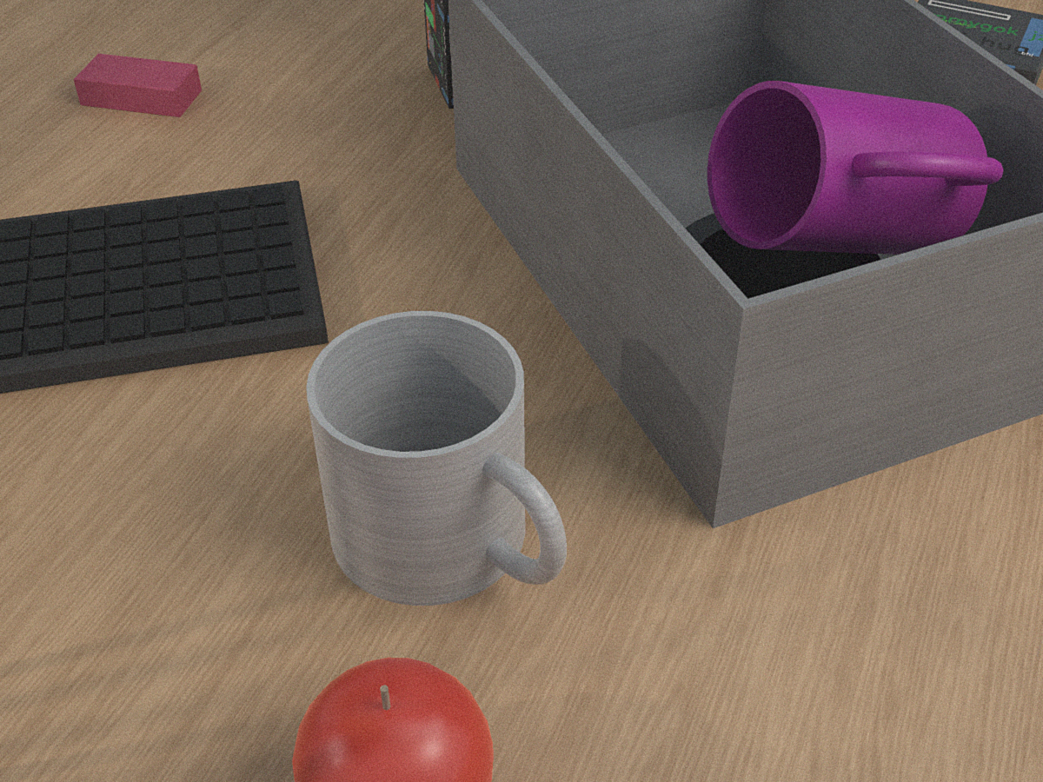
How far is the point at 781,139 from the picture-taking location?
0.588m

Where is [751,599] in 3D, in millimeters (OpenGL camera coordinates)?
(93, -84, -523)

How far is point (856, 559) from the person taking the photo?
53.7 cm

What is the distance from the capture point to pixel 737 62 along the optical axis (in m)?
0.780

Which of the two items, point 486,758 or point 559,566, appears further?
point 559,566

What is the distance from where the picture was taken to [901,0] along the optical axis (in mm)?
645

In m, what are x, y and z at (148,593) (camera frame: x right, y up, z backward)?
(-0.151, -0.082, -0.527)

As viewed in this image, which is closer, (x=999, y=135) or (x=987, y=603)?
(x=987, y=603)

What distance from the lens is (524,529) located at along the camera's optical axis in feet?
1.787

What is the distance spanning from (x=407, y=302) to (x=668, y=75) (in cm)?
22.7

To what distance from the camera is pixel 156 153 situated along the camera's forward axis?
0.767m

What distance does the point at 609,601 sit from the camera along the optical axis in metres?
0.522

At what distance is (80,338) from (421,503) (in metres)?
0.231

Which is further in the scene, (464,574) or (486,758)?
(464,574)

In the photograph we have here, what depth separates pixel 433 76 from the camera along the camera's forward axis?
0.829 metres

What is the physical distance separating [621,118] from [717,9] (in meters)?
0.082

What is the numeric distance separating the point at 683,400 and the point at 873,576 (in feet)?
0.345
